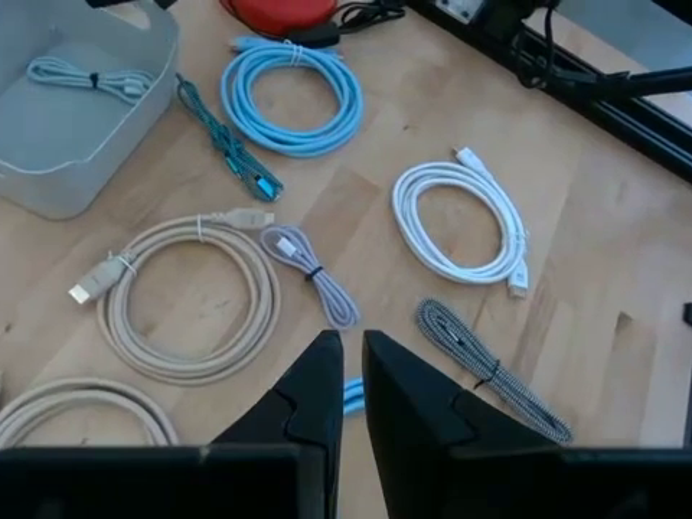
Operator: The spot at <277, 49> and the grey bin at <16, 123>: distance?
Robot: 26.5 centimetres
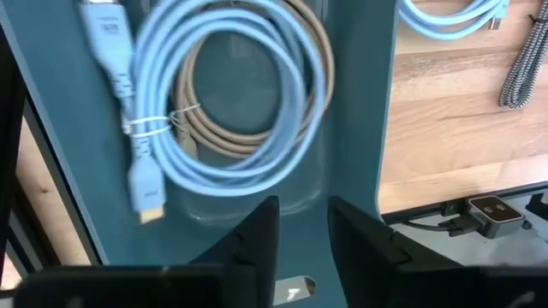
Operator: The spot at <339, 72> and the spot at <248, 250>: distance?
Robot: 21.6 centimetres
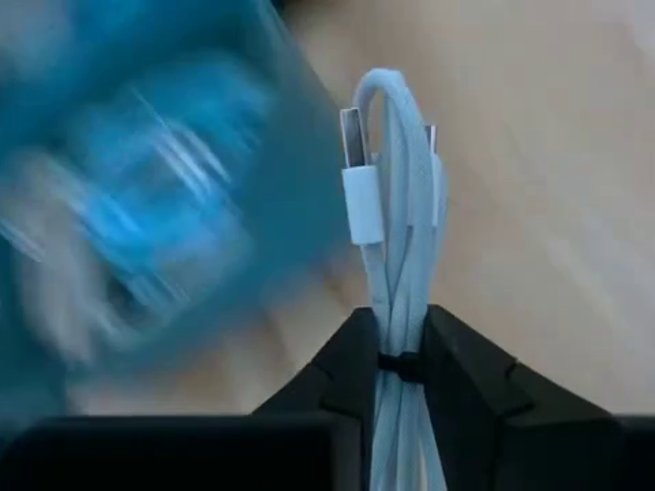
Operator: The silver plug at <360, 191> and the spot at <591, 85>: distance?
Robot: 15.6 centimetres
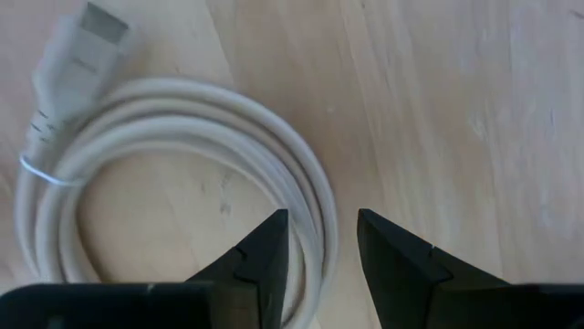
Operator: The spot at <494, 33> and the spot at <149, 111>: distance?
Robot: 13.8 centimetres
